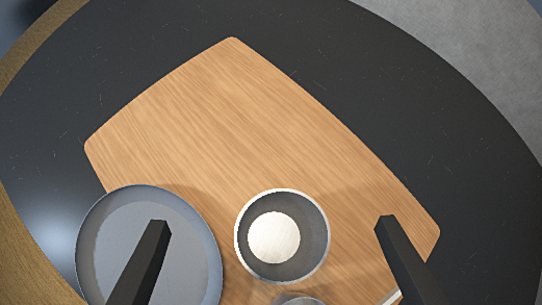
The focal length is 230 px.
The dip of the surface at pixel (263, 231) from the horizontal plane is 0°.
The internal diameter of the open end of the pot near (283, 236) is 9.8 centimetres.
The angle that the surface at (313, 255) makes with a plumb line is 5°.
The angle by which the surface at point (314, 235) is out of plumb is 8°.
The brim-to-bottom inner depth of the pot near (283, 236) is 7.9 centimetres.
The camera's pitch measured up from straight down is 23°.
